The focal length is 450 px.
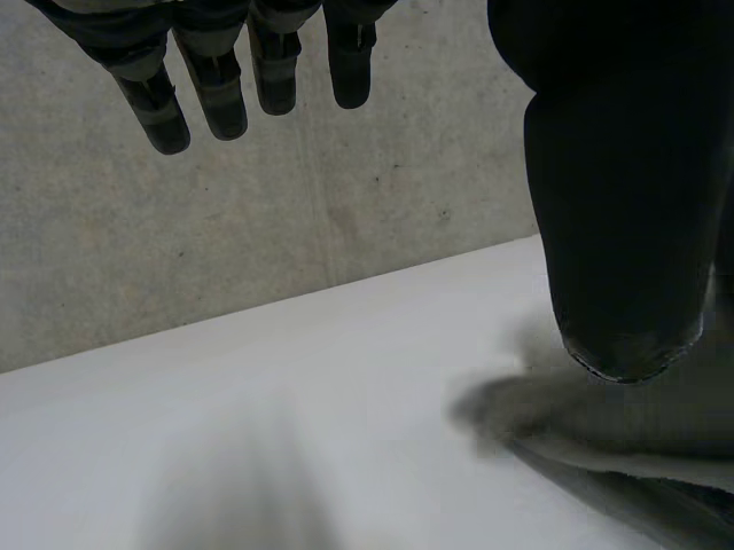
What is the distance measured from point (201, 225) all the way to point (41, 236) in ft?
0.626

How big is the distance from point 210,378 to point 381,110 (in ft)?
1.549

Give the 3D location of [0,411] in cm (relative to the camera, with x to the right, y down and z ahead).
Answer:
(-37.4, 13.6, 45.5)

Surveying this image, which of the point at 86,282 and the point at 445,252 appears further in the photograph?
the point at 445,252

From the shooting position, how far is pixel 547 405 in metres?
0.308

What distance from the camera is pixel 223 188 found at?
631 mm

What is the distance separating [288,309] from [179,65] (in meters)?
0.353

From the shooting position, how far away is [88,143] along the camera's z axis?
56.2 centimetres

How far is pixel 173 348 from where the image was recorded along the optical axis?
1.794 ft

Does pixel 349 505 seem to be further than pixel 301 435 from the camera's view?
No

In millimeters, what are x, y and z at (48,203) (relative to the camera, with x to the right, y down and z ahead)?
(-399, -95, 558)

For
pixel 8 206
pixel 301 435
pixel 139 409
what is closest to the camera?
pixel 301 435

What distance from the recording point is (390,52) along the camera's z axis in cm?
68.3

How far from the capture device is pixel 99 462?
33.3cm

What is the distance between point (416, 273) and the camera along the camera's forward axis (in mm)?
711

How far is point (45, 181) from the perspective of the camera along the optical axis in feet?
1.811

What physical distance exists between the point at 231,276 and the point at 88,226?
0.627 ft
